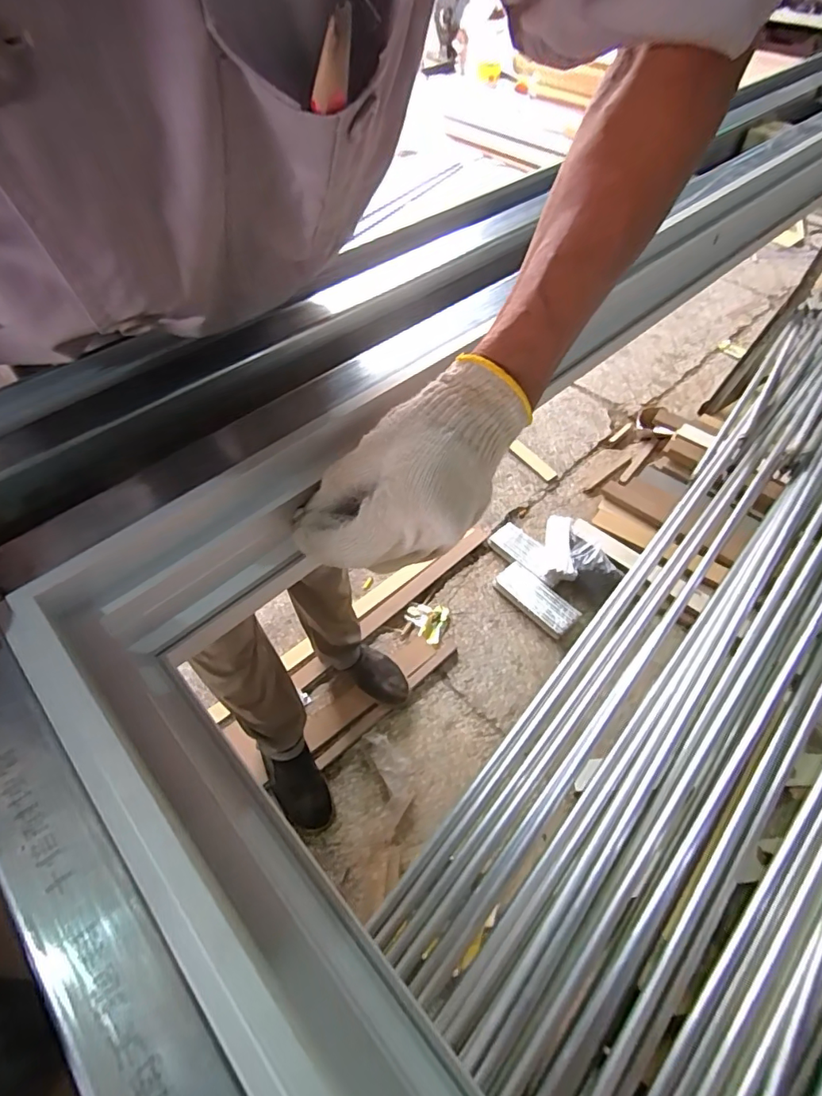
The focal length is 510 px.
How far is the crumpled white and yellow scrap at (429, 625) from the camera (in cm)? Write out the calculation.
Endpoints: (404, 618), (450, 618)
True size ≈ 12.0 cm
Size in the image = 450 - 404 = 46 px
Depth = focal length · true size / size in the image = 510 · 12.0 / 46 = 133.0 cm
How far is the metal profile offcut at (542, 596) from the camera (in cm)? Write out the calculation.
Endpoints: (500, 572), (571, 629)
True size ≈ 24.4 cm
Size in the image = √((571 - 500)² + (629 - 572)²) = 91 px
Depth = focal length · true size / size in the image = 510 · 24.4 / 91 = 136.7 cm
